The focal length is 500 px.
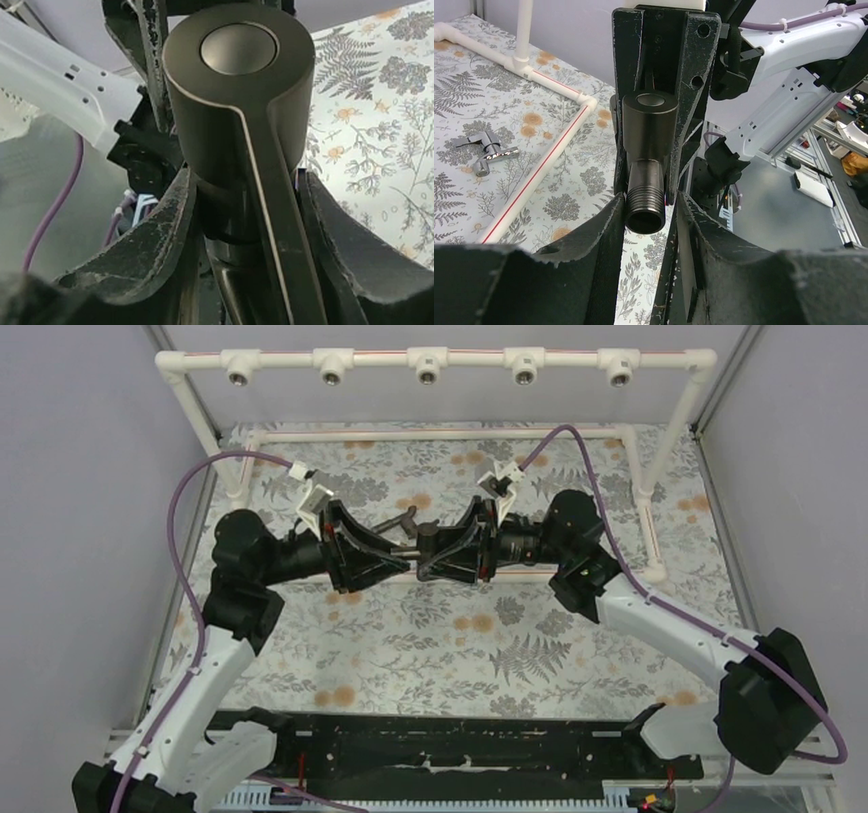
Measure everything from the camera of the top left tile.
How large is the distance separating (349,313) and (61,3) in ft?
2.584

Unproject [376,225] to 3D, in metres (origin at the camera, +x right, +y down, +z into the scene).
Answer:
(0.151, 0.059, 0.468)

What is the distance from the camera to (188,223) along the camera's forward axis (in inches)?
4.14

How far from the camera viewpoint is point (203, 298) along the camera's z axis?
19.80 inches

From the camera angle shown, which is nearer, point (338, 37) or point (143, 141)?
point (143, 141)

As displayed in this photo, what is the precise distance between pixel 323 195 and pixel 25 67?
395 mm

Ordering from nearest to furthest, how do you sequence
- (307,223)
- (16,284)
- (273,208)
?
(16,284)
(273,208)
(307,223)

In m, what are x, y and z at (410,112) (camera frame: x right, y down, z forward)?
(0.211, -0.054, 0.531)

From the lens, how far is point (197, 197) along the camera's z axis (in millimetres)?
122

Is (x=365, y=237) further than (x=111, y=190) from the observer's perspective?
No

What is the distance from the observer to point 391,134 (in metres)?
0.525

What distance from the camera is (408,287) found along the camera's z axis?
2.65 inches

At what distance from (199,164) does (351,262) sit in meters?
0.038

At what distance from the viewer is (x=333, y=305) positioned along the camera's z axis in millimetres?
77

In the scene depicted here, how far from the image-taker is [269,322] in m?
0.120

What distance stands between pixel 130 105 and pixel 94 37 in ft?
1.244

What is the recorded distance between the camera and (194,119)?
0.095m

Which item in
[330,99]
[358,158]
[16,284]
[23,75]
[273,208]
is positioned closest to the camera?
[16,284]

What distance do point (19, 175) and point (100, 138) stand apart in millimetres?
364

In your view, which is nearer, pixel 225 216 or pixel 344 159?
pixel 225 216

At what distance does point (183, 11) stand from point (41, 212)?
1.817 ft

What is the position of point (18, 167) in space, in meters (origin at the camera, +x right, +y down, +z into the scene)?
(-0.302, 0.006, 0.799)

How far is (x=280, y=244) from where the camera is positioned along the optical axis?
81mm
